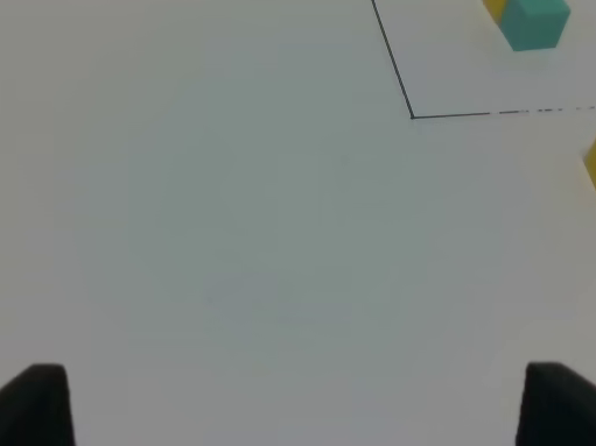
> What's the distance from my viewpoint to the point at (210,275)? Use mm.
approximately 459 mm
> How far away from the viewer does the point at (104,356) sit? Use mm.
approximately 419 mm
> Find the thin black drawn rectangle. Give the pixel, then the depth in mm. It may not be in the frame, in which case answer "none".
(413,117), 564 mm
